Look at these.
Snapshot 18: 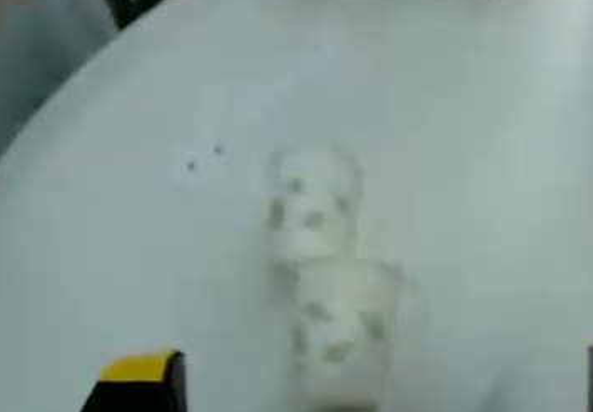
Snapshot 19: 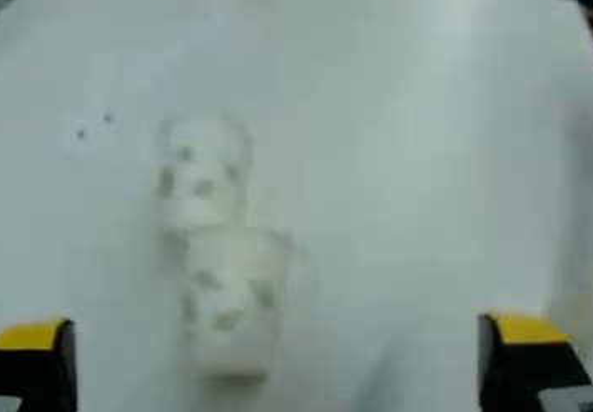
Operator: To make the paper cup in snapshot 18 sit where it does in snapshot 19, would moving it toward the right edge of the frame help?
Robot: no
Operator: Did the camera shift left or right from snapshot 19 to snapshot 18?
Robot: left
